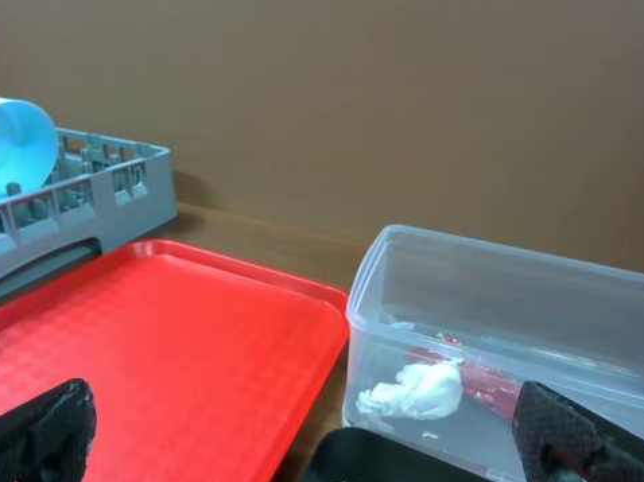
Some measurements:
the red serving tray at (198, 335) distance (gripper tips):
32.6 cm
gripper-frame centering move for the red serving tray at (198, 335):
left: 9.9 cm, down: 17.5 cm
